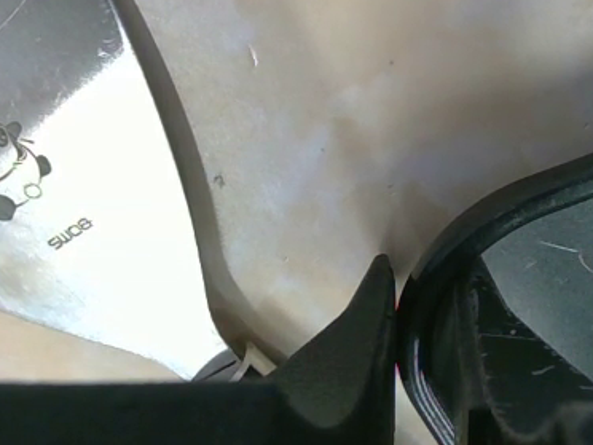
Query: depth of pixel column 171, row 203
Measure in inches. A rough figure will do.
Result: 6 inches or so.
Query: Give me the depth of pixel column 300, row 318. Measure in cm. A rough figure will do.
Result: It's roughly 16 centimeters from the lens.
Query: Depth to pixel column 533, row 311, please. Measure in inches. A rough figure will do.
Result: Approximately 6 inches.
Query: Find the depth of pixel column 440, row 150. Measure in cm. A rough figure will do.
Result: It's about 13 centimeters away.
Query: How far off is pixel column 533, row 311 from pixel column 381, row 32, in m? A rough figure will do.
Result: Around 0.08 meters, point to point.
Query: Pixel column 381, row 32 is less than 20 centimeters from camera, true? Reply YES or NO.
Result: YES
